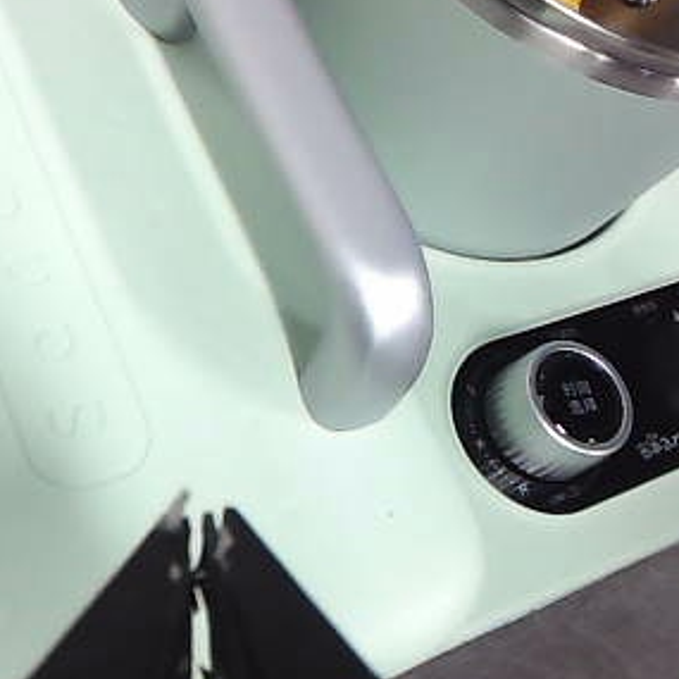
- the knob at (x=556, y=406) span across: 1.5 inches
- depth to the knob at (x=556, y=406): 11.1 inches
